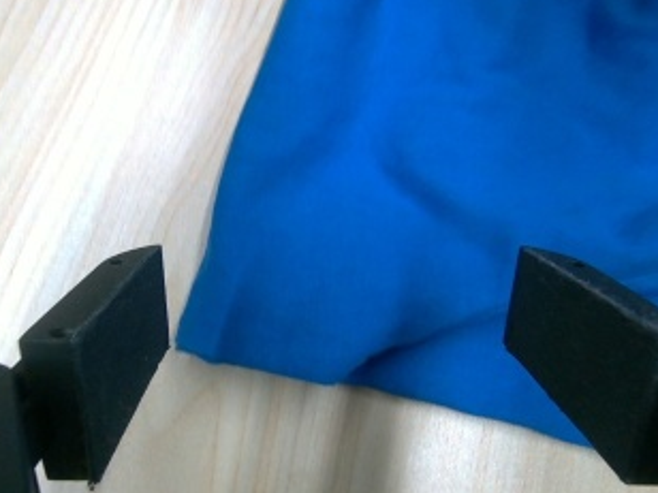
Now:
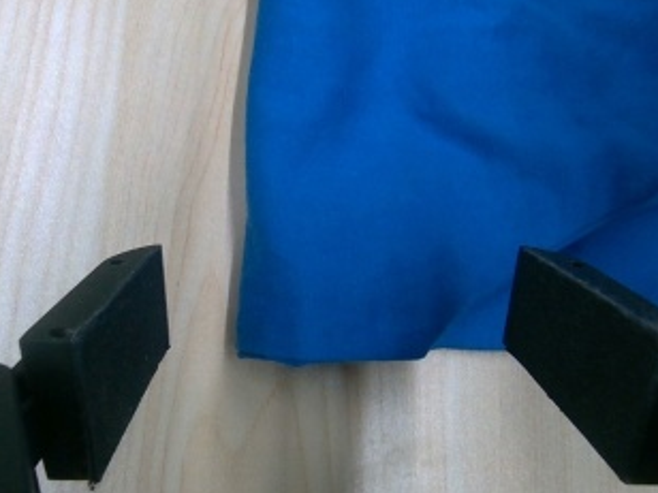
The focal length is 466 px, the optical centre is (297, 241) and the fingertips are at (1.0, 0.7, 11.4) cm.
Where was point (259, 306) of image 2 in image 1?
[198, 307]
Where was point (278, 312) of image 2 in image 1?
[210, 315]
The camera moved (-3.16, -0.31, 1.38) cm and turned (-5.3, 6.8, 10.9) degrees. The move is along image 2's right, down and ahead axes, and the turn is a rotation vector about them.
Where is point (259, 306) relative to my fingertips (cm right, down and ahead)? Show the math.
Match in image 1: (198, 307)
Lens distortion: small
Without the rotation = (198, 307) rotated by (5.3, -6.8, -10.9) degrees = (151, 288)
Shift in x = 151 - 259 = -108 px
Pixels from centre = 151 - 297 = -146 px
Depth = (focal length · move right - pixels from centre · move ahead) / shift = (466 · (-3.16) - (-146) · 1.38) / (-108) = (-1472.56 - (-201.48)) / (-108) = -1271.08 / (-108) = 11.8 cm
Right of the camera = (x - centre x) · depth / focal length = (259 - 297) · 11.8 / 466 = -1.0 cm
Down from the camera = (y - centre y) · depth / focal length = (306 - 241) · 11.8 / 466 = 1.6 cm
From the fingertips = (right, down, depth) - fingertips = (-1.0, 1.6, 11.8) - (1.0, 0.7, 11.4) = (-2.0, 0.9, 0.4) cm
Between the fingers? yes
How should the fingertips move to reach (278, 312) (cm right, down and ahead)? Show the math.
Match in image 1: (210, 315)
Lens distortion: small
Without the rotation = (210, 315) rotated by (5.3, -6.8, -10.9) degrees = (165, 294)
Shift in x = 165 - 278 = -113 px
Pixels from centre = 165 - 297 = -132 px
Depth = (focal length · move right - pixels from centre · move ahead) / shift = (466 · (-3.16) - (-132) · 1.38) / (-113) = (-1472.56 - (-182.16)) / (-113) = -1290.4 / (-113) = 11.4 cm
Right of the camera = (x - centre x) · depth / focal length = (278 - 297) · 11.4 / 466 = -0.5 cm
Down from the camera = (y - centre y) · depth / focal length = (312 - 241) · 11.4 / 466 = 1.7 cm
From the fingertips = (right, down, depth) - fingertips = (-0.5, 1.7, 11.4) - (1.0, 0.7, 11.4) = (-1.5, 1.0, 0.0) cm
Between the fingers? yes
